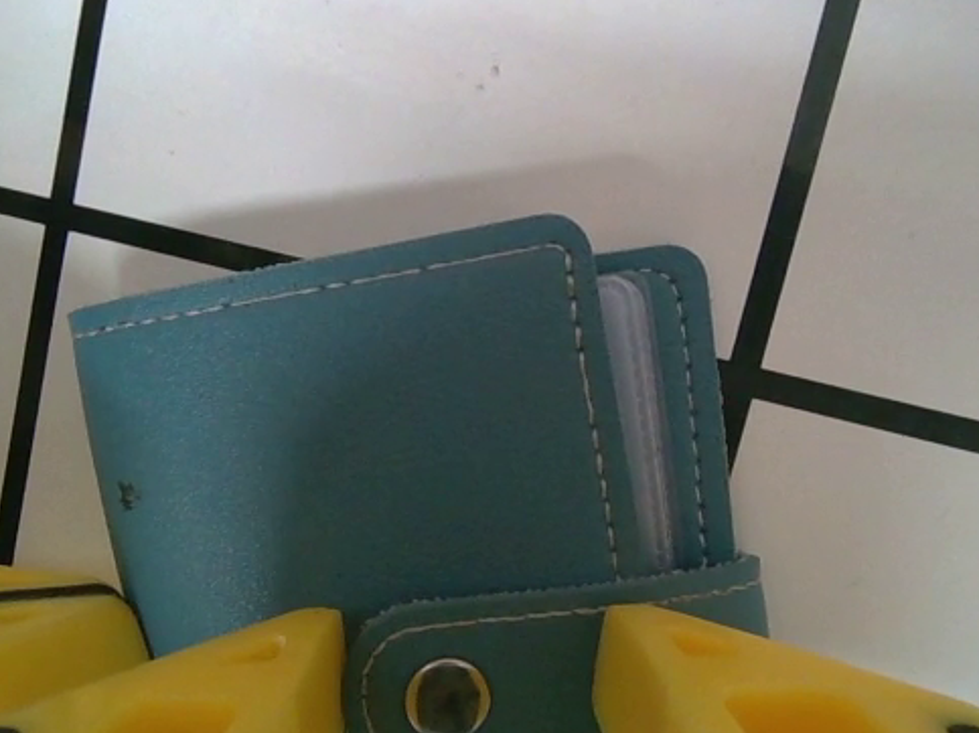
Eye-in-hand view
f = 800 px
Question: Distance, please: fingertips to the metal snap. Measure in centimetres.
Answer: 0.7cm.

Question: How far ahead of your fingertips is the closed holder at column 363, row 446, counting only the way the gripper faces? Measure in centimetres.
Answer: 1.0cm.

Question: In this wrist-cam shot, is the closed holder right of the fingers?
Options: No | Yes
Answer: No

